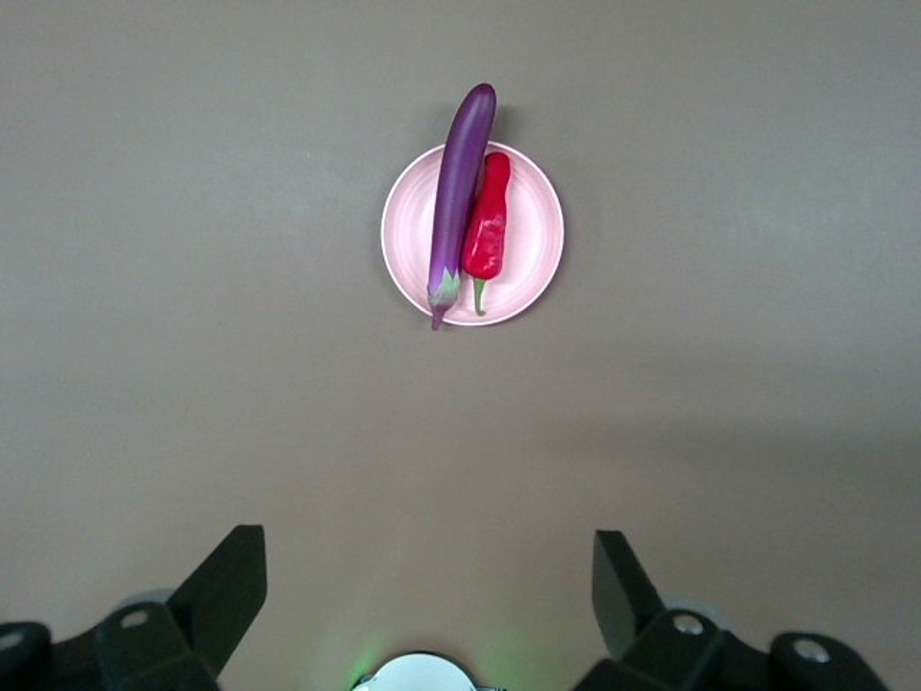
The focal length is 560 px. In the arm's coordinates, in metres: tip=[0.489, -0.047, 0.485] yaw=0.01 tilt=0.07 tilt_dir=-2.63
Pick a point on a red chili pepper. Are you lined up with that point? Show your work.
Red chili pepper: pixel (484, 244)
Spot straight below the gripper: (483, 353)
Gap right in the picture ≈ 0.004 m
Gap up in the picture ≈ 0.121 m
Picture right, in the arm's axes = (cos(yaw), sin(yaw)) = (cos(0.01), sin(0.01)) = (1.000, 0.010)
Picture up, in the arm's axes = (-sin(yaw), cos(yaw)) = (-0.010, 1.000)
Move = gap right × picture right + gap up × picture up = 0.004 × (1.000, 0.010) + 0.121 × (-0.010, 1.000) = (0.003, 0.121) m
New position = tip + move = (0.489, -0.047) + (0.003, 0.121) = (0.492, 0.074) m
Distance to move = √(0.003² + 0.121²) = 0.121 m
Lined up (within 0.02 m)? 0.121 ≥ 0.02, so no
